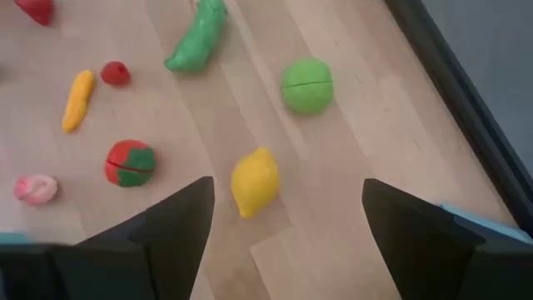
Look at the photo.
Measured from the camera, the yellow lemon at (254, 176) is 22.3 cm away.
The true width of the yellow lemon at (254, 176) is 4.3 cm.
